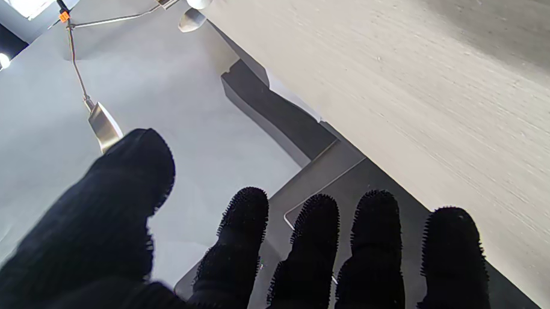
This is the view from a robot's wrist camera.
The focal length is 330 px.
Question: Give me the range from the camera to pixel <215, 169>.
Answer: About 639 millimeters from the camera.

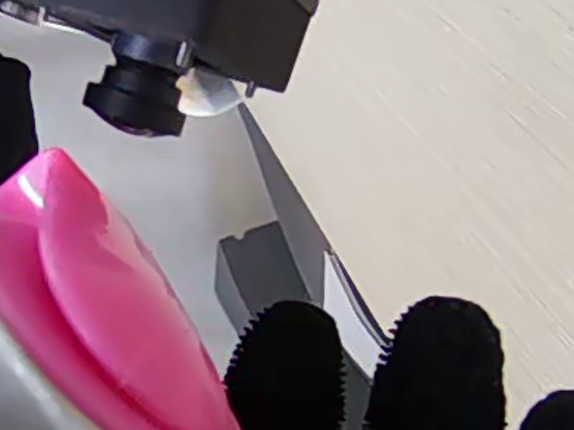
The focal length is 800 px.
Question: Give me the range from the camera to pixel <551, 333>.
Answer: About 395 millimeters from the camera.

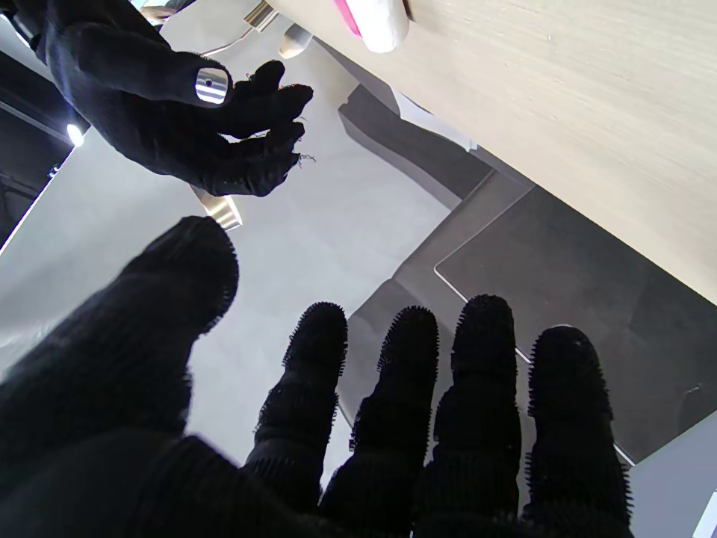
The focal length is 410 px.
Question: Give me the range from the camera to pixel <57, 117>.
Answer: About 5103 millimeters from the camera.

